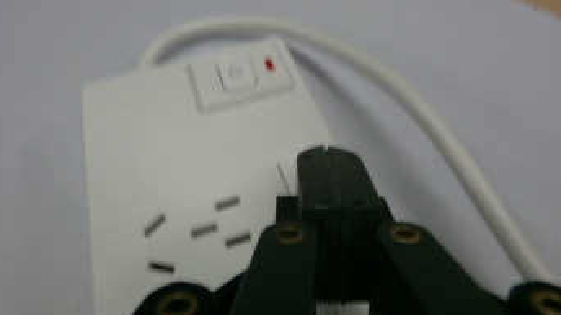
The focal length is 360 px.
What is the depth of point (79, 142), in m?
0.15
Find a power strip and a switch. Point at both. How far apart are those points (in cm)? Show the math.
Power strip: pixel (203, 124), depth ≈ 12.8 cm
Switch: pixel (235, 72), depth ≈ 13.9 cm
Offset across the image ≈ 2.4 cm
Depth offset = 13.9 - 12.8 = 1.1 cm
Total distance = √(offset across the image² + depth offset²) = √(2.4² + 1.1²) = 2.6 cm
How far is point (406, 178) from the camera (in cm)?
14.7
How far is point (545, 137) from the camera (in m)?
0.16
